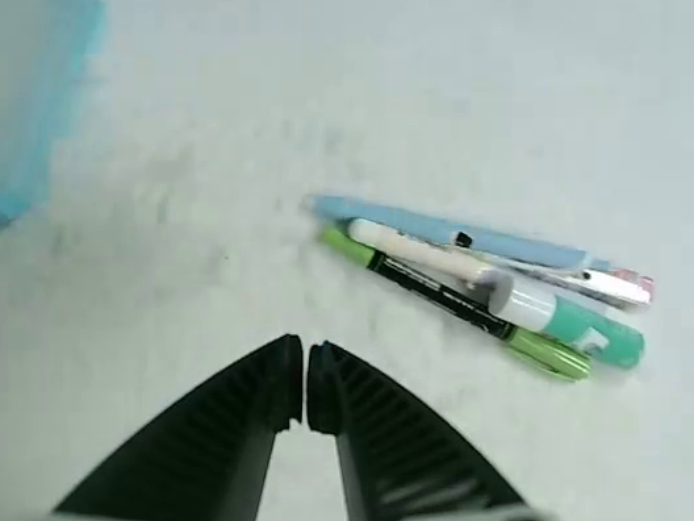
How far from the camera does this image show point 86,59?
0.29 metres

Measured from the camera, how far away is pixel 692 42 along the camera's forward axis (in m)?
0.35

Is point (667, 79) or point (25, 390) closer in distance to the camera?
point (25, 390)

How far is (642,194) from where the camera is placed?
0.32 metres

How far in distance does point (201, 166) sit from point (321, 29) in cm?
9.8

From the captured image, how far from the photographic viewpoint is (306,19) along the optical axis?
311mm

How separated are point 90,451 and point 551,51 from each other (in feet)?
1.00

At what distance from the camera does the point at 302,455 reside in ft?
0.84

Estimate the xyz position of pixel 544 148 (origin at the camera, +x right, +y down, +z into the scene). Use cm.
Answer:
(10.5, -5.9, 31.7)

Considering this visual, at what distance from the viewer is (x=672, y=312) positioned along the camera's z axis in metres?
0.30

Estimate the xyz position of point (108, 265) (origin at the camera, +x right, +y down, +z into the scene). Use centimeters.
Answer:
(-10.7, 0.2, 26.4)

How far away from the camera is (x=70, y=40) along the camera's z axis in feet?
0.94

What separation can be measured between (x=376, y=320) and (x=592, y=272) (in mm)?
107

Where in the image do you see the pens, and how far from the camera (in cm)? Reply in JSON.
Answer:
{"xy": [523, 301], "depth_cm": 26.1}

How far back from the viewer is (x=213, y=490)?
3.53 inches

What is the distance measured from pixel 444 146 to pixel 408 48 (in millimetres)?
58
